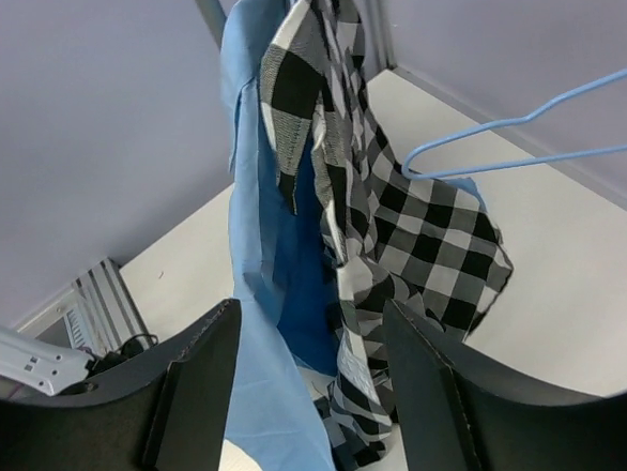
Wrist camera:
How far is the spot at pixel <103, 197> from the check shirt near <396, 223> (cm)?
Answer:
about 52.9 cm
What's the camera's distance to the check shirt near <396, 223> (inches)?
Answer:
about 25.9 in
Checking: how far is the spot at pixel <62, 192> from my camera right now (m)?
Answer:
about 0.715 m
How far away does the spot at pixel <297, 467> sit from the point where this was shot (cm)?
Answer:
about 53.3 cm
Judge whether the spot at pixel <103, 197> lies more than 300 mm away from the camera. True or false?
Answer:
true
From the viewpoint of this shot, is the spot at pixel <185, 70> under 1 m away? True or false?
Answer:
true
